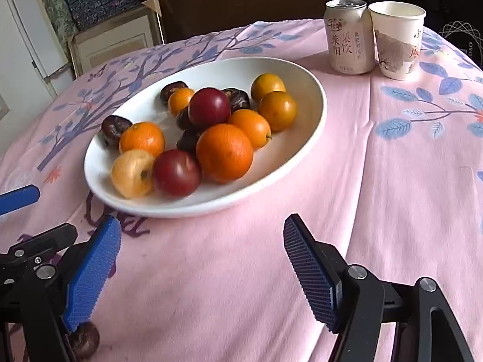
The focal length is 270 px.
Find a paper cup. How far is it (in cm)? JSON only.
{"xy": [399, 23], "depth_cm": 20.5}
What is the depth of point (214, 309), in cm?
14.9
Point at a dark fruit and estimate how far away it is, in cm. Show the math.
Position in the image: (176, 169)
Edges: (153, 165), (201, 181)
Span in the image = sqrt((201 - 153)^2 + (181 - 165)^2) = 51 px
Actual span: about 3.9 cm
Distance = focal length * actual span / span in the image = 270 * 3.9 / 51 = 20.6 cm
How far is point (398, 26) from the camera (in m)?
0.21
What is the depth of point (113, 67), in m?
0.63
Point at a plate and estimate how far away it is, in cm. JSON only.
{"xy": [287, 147], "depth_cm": 22.6}
